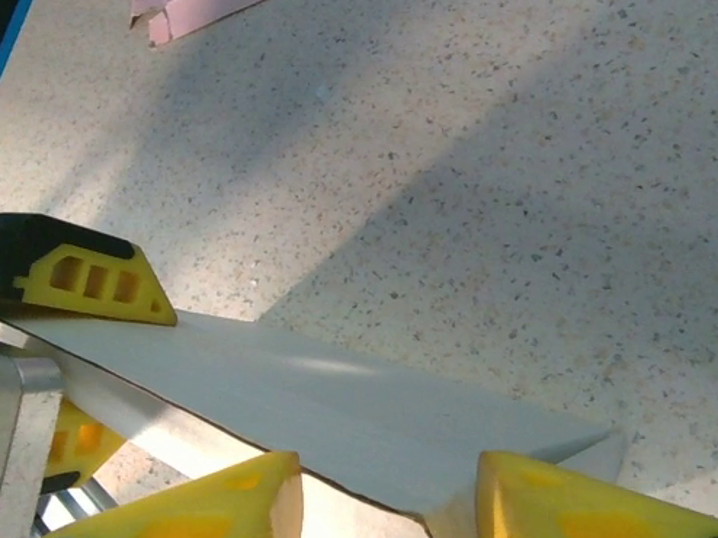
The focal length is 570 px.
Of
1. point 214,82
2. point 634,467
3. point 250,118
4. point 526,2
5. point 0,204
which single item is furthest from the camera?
point 0,204

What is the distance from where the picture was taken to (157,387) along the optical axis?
13.3 cm

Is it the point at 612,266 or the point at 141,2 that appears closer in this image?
the point at 612,266

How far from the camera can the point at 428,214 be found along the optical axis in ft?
0.907

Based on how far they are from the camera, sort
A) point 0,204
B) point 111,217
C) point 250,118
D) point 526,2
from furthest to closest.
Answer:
1. point 0,204
2. point 111,217
3. point 250,118
4. point 526,2

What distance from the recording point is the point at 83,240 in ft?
0.586

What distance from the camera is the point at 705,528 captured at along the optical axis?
0.063 meters

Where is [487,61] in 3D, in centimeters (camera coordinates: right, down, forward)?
(6.3, -10.2, 27.6)

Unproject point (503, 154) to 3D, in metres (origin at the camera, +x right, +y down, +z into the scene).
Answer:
(0.067, -0.053, 0.260)

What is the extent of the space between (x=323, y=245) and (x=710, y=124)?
0.187 meters

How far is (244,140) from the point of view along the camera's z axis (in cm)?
36.5

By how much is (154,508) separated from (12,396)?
2.06 inches

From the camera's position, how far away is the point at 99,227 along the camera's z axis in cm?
43.7

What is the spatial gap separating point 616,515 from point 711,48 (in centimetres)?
22.0

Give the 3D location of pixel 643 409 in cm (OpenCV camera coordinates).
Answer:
(10.5, 5.2, 20.5)

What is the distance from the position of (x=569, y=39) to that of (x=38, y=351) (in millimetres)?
243

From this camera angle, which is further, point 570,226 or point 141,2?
point 141,2

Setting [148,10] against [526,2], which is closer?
[526,2]

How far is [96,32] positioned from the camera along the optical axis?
0.511m

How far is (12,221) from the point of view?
16.9 cm

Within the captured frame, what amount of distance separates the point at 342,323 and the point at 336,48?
0.541 ft

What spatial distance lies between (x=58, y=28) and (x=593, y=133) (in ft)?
1.753

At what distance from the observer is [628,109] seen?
9.16 inches
